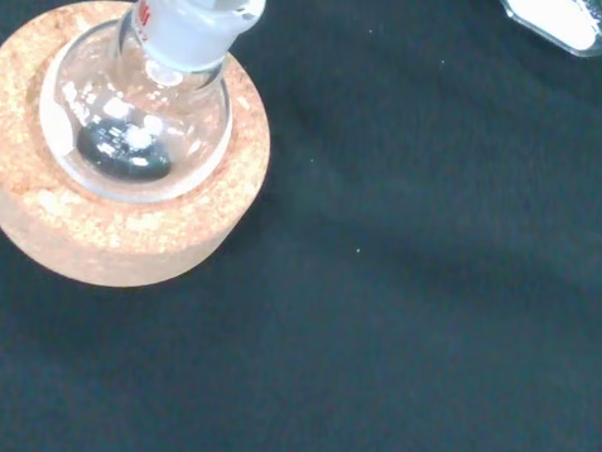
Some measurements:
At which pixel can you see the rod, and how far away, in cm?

Can't see any rod

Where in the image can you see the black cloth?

(x=439, y=317)

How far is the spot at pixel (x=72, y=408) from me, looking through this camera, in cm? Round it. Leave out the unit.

21

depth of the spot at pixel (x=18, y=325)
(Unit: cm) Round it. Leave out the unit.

21

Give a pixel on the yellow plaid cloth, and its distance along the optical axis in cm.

Not in the image

